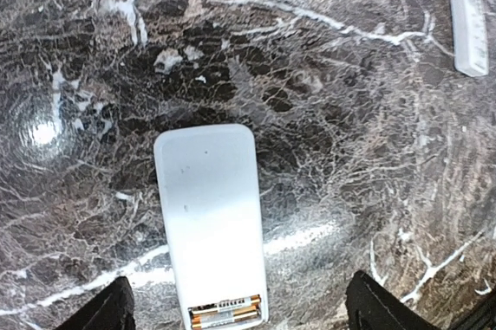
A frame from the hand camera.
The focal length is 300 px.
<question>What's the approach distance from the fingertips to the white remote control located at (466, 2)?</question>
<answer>Around 173 millimetres forward.</answer>
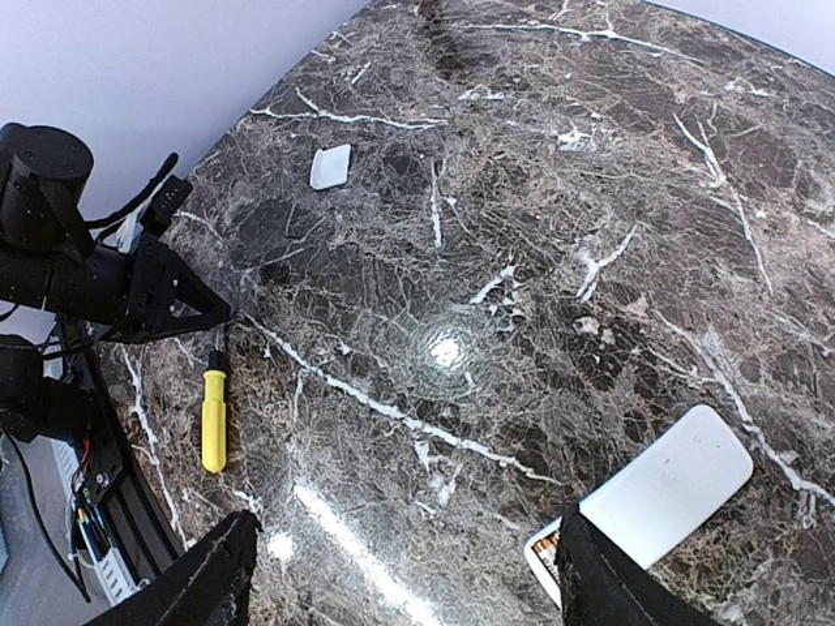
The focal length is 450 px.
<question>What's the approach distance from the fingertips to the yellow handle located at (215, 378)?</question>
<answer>Around 220 millimetres forward.</answer>
